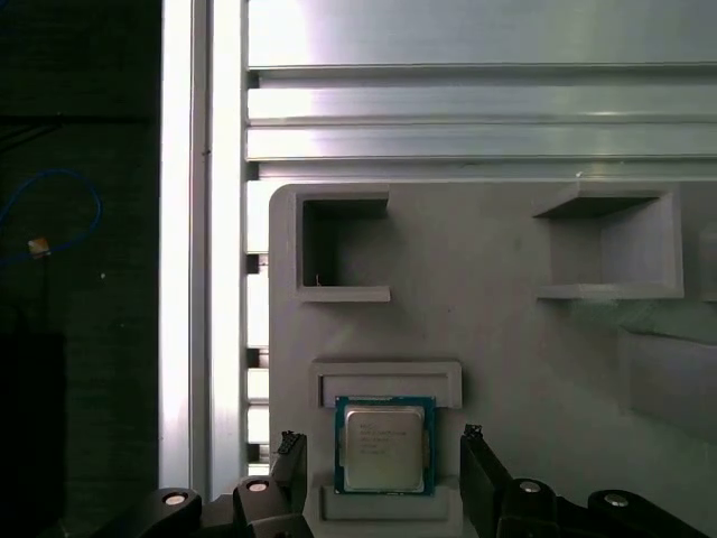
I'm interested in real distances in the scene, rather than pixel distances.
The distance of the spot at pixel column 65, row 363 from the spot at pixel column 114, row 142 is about 54.4 cm.
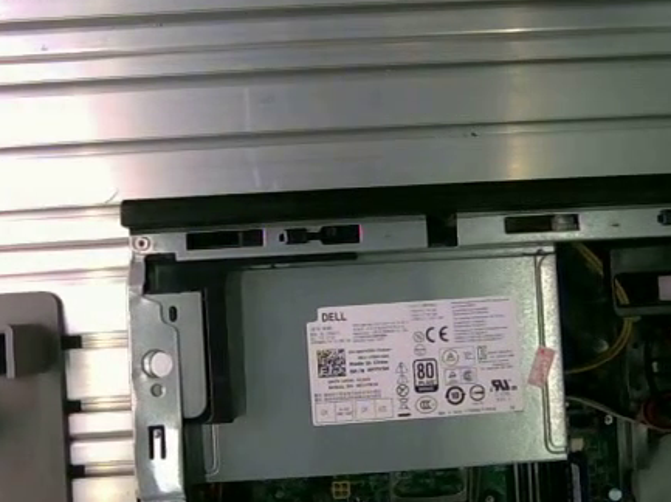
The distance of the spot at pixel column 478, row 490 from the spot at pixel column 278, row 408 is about 19.1 cm.
